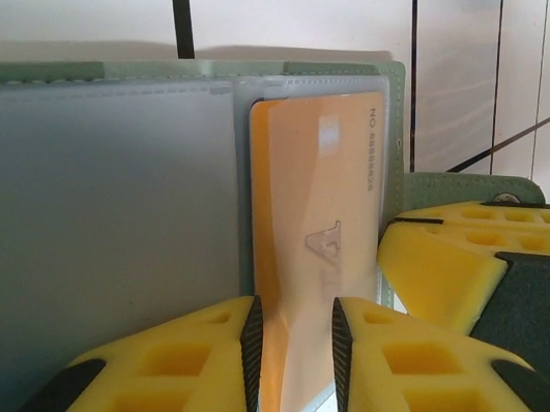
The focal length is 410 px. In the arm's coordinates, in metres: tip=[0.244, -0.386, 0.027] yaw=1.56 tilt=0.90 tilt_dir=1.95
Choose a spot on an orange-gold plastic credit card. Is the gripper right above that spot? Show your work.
Orange-gold plastic credit card: pixel (314, 184)
Spot straight below the gripper: (272, 303)
Error right in the image ~ 0.015 m
Error up in the image ~ 0.027 m
Image right, in the arm's axes = (cos(yaw), sin(yaw)) = (cos(1.56), sin(1.56)) = (0.011, 1.000)
Image up, in the arm's axes = (-sin(yaw), cos(yaw)) = (-1.000, 0.011)
Move = error right * image right + error up * image up = 0.015 * (0.011, 1.000) + 0.027 * (-1.000, 0.011) = (-0.027, 0.015) m
Target = tip + move = (0.244, -0.386) + (-0.027, 0.015) = (0.217, -0.371) m
Length of the move = sqrt((-0.027)**2 + 0.015**2) = 0.031 m
Lined up (within 0.02 m)? 0.031 >= 0.02, so no
